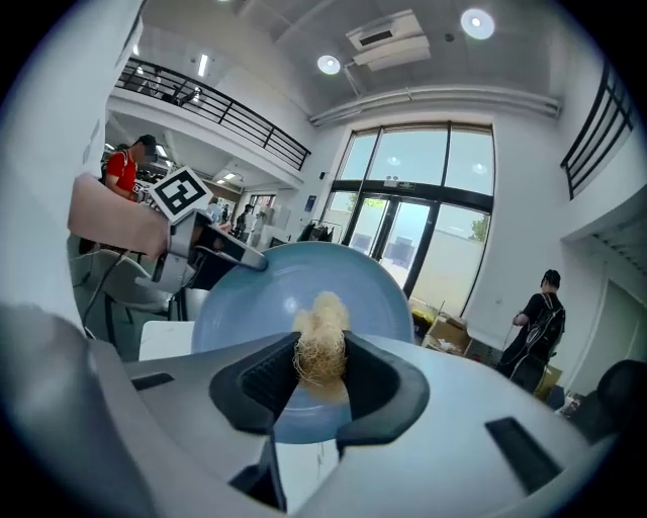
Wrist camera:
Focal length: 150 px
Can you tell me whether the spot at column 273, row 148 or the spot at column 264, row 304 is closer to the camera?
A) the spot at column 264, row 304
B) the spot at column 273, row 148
A
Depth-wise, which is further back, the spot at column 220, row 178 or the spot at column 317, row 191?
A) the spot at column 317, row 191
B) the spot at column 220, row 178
B
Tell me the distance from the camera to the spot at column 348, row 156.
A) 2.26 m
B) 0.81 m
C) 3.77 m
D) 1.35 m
C
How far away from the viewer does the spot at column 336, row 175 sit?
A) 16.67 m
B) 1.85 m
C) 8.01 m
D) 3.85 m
D
